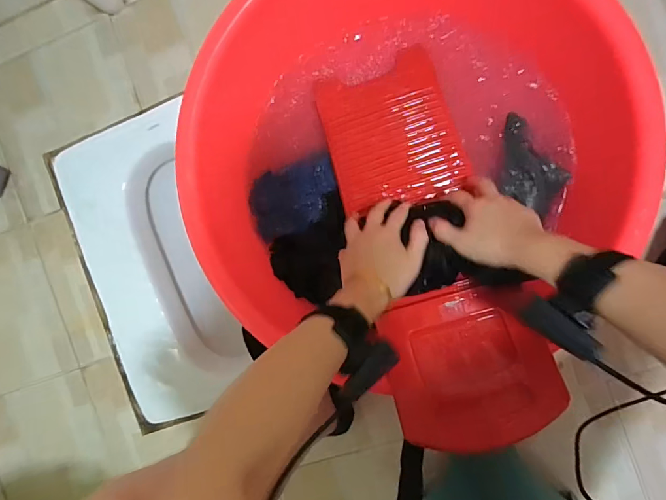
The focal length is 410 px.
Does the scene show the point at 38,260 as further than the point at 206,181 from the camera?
Yes

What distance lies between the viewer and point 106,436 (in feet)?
2.596

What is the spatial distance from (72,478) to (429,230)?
842 mm

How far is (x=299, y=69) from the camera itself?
665 millimetres

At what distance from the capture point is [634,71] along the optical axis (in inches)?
18.76

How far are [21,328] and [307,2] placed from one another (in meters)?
0.801

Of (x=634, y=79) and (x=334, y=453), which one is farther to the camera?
(x=334, y=453)

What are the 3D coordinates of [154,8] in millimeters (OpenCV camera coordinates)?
(-322, -435, 744)

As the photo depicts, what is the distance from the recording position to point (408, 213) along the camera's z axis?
1.685ft

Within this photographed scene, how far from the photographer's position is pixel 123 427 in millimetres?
785

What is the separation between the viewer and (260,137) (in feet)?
2.155

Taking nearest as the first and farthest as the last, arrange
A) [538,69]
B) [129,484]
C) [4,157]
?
[129,484] → [538,69] → [4,157]

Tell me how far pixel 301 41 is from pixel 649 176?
1.689ft

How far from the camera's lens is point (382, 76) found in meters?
0.668

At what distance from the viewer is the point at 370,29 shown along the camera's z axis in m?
0.661

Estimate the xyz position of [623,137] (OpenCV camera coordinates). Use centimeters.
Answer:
(35.3, -13.7, 50.0)

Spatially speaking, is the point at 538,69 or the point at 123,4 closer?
the point at 538,69

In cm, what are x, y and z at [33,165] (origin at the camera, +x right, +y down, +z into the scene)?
(-56.9, -16.0, 78.4)

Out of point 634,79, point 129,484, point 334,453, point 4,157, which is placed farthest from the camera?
point 4,157

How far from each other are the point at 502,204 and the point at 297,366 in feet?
0.892

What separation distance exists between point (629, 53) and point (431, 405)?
1.558 ft

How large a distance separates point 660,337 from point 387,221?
0.285 meters

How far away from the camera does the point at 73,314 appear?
2.625 feet
